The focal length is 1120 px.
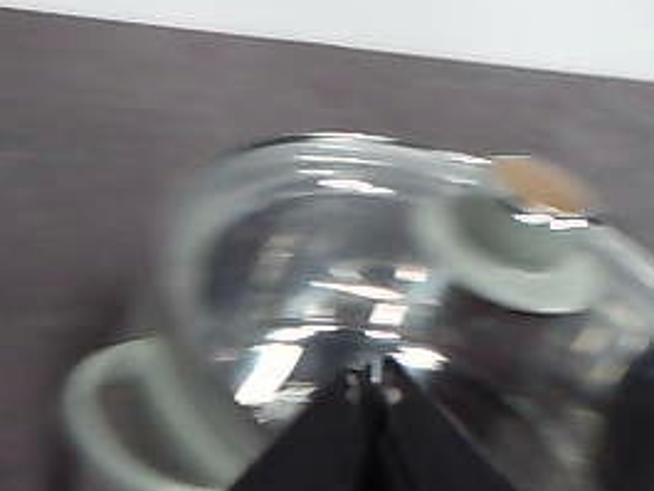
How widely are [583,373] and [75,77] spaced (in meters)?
0.42

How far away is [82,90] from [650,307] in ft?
1.37

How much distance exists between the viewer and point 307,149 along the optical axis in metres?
0.47

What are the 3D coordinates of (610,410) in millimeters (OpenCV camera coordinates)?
(121, 70, 480)

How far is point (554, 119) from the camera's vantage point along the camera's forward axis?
96.1cm

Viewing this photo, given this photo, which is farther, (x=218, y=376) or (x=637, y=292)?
(x=637, y=292)

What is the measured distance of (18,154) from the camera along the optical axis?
655 mm

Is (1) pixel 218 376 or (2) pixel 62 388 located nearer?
(1) pixel 218 376

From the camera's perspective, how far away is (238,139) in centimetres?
75.1

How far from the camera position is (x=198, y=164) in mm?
706

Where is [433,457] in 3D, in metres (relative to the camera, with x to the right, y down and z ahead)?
(0.010, 0.020, 0.105)

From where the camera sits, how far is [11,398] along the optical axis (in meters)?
0.49

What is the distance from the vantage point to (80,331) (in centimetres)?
54.3

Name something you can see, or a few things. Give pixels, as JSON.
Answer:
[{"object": "steamer", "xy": [134, 440]}]

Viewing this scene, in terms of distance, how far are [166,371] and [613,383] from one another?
21.5 cm

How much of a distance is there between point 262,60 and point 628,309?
1.542 ft

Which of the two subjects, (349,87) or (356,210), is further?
(349,87)

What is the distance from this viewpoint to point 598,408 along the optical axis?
48.4cm
